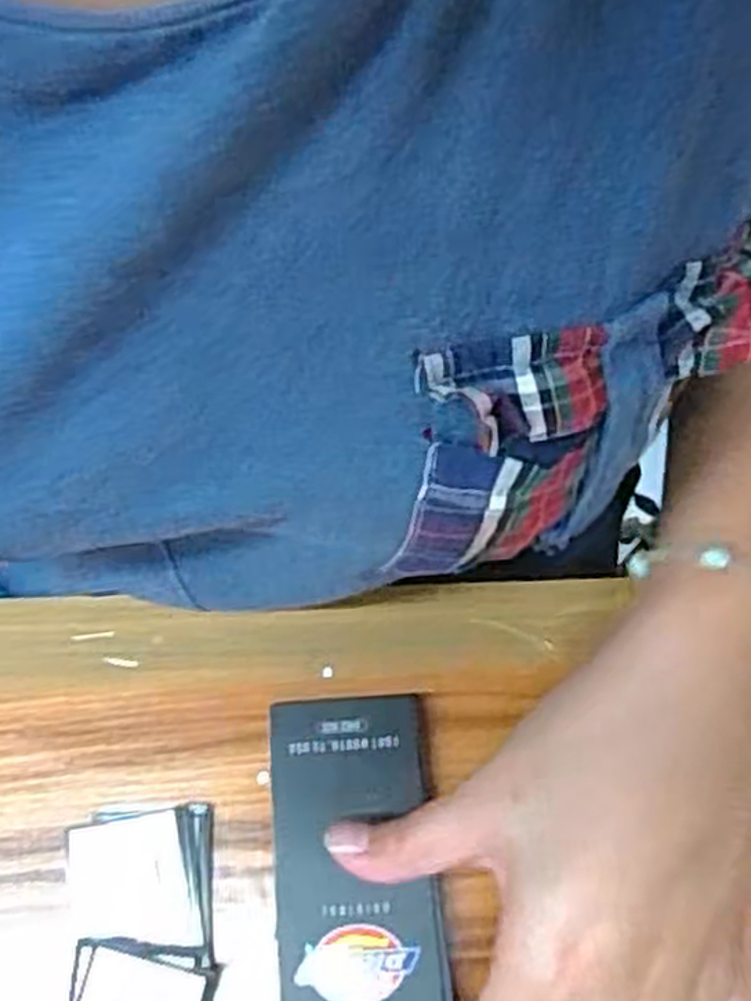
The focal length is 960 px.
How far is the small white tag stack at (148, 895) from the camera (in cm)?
30.7
